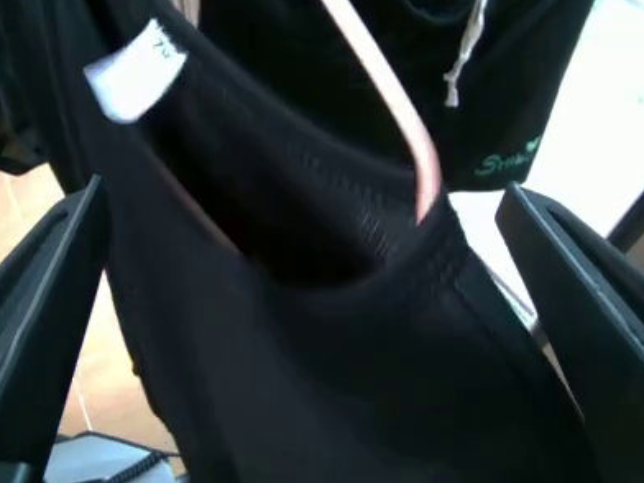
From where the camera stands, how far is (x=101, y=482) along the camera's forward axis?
88.6 centimetres

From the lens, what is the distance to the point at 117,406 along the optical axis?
1.174 m

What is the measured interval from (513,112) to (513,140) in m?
0.055

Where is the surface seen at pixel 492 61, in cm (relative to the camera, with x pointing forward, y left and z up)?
(62.2, -19.2, 20.7)

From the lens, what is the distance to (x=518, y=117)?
2.340 ft

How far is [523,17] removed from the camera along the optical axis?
0.589 metres

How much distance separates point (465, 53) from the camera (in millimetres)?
573

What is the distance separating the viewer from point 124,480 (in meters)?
0.895

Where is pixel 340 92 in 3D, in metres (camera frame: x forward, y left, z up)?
(0.610, -0.020, 0.171)

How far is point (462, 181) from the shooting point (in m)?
0.791

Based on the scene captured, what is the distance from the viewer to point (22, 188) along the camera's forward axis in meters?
1.529

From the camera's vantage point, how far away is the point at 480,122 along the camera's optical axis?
705 millimetres

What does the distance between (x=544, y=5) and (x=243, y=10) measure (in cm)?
32.3

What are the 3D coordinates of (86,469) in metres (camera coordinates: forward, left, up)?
(0.893, 0.414, -0.400)

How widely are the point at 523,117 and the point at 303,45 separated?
32.8cm

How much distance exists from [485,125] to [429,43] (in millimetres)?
195
